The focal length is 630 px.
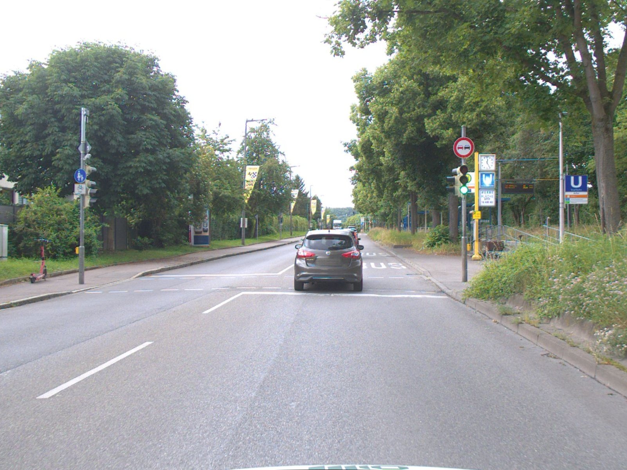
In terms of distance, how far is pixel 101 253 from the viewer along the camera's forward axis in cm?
3053

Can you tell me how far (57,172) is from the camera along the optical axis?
96.8ft

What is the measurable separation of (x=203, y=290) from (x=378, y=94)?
20.3 m

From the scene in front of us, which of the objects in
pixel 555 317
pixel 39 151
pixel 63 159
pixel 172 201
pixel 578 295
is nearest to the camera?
pixel 578 295

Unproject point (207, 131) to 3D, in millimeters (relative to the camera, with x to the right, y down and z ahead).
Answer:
(-8148, -7563, 48805)

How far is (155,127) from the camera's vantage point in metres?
29.7

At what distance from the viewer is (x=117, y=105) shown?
29.5m

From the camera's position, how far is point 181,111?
1274 inches

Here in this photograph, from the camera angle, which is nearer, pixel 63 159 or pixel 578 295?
pixel 578 295

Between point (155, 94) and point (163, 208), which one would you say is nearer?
point (155, 94)

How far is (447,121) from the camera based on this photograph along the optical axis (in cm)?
3161

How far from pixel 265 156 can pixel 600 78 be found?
6457 centimetres

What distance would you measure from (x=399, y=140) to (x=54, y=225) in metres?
17.0

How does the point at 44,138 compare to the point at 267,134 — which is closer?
the point at 44,138

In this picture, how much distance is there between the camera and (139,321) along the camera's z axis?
1101cm

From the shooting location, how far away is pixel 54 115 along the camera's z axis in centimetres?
2918

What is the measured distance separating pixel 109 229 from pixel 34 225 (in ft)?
24.0

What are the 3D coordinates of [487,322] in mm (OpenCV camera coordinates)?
(2971, 1425, 10771)

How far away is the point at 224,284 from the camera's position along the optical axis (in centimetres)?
1851

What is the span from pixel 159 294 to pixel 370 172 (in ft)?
97.6

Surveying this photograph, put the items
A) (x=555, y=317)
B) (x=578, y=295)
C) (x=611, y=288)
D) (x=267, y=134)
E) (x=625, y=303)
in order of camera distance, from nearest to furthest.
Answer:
(x=625, y=303) < (x=611, y=288) < (x=578, y=295) < (x=555, y=317) < (x=267, y=134)

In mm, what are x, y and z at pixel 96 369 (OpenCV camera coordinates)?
(-2413, 1430, 7102)

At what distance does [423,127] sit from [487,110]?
11.6 feet
